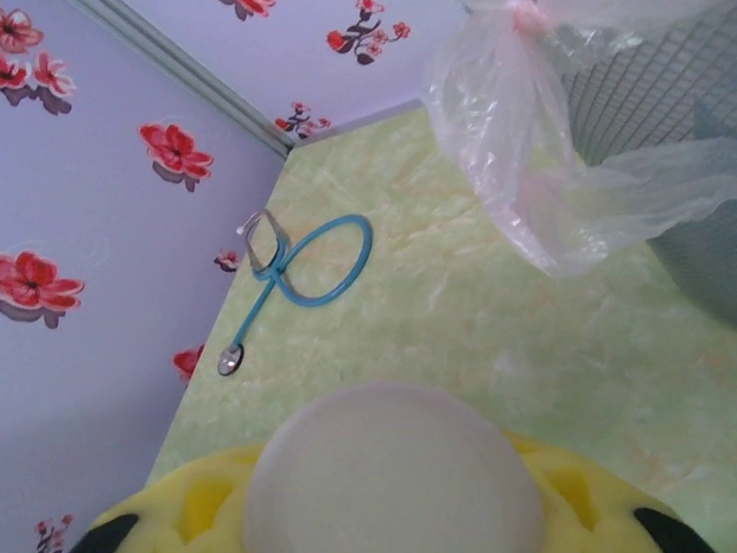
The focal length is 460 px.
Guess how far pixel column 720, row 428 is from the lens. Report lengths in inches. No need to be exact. 10 in
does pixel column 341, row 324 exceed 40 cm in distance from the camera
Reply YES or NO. YES
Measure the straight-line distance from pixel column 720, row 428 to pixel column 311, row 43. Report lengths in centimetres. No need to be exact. 58 cm
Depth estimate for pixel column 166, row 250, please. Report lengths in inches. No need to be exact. 28 in
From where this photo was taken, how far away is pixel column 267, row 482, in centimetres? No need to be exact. 7 cm
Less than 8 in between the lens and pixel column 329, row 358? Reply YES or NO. NO
